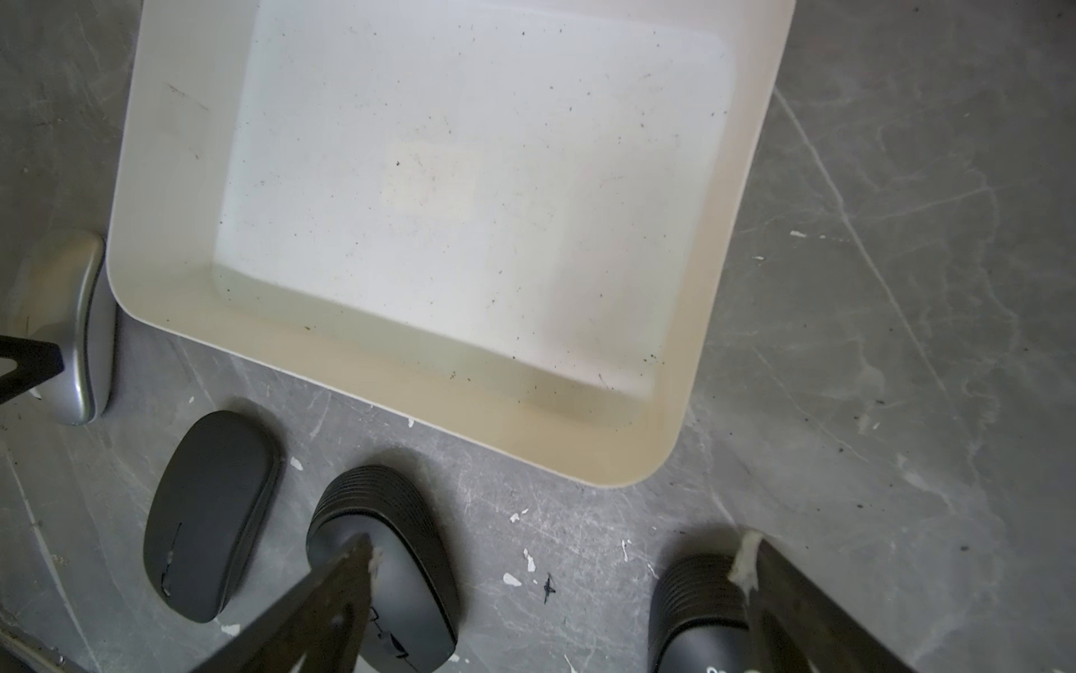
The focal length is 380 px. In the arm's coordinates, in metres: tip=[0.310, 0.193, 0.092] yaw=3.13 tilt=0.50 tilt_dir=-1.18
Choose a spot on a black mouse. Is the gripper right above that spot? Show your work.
Black mouse: pixel (210, 501)
Spot straight below the gripper: (582, 487)
Error right in the image ≈ -0.201 m
Error up in the image ≈ -0.032 m
Image right, in the arm's axes = (cos(yaw), sin(yaw)) = (cos(3.13), sin(3.13)) = (-1.000, 0.012)
Image up, in the arm's axes = (-sin(yaw), cos(yaw)) = (-0.012, -1.000)
Move = error right * image right + error up * image up = -0.201 * (-1.000, 0.012) + (-0.032) * (-0.012, -1.000) = (0.201, 0.030) m
Goal = tip + move = (0.310, 0.193) + (0.201, 0.030) = (0.511, 0.223) m
Length of the move = sqrt(0.201^2 + 0.030^2) = 0.203 m
Lined up (within 0.02 m)? 0.203 >= 0.02, so no
